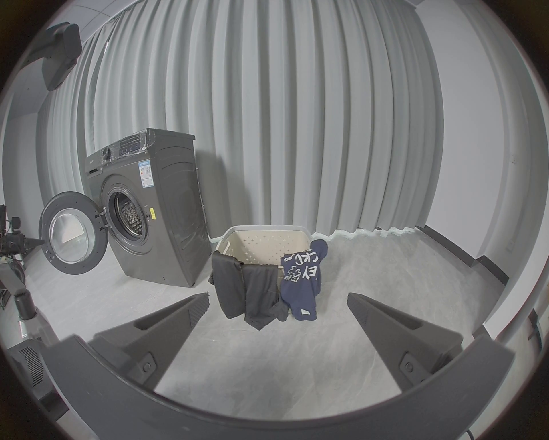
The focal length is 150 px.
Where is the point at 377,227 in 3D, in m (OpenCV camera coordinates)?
(1.031, 0.081, 1.322)

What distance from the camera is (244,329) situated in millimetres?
561

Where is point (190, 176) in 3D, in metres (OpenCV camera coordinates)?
(-0.488, -0.248, 0.785)

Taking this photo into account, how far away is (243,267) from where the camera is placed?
495mm

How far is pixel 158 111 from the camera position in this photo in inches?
31.84

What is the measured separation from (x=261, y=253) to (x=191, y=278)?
441 mm

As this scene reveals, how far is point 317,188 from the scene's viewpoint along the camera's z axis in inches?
44.70

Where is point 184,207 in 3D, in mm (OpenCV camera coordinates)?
(-484, -63, 723)

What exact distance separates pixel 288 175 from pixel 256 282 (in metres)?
0.794

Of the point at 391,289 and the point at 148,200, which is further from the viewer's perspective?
the point at 391,289

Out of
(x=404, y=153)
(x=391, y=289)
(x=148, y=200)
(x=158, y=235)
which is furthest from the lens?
(x=404, y=153)

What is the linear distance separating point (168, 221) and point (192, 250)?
272 mm

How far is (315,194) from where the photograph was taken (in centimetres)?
114.7

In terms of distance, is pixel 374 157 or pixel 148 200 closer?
pixel 148 200

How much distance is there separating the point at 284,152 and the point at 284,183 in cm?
22.0

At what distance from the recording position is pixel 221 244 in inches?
23.28

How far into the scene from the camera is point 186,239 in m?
0.742

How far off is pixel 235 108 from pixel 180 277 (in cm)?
112.9

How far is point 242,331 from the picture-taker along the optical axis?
0.552 m

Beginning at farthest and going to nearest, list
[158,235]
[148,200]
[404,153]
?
[404,153], [158,235], [148,200]

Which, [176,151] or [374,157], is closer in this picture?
[176,151]

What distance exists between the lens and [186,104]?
2.759 feet

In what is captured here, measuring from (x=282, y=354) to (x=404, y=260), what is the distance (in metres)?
1.081
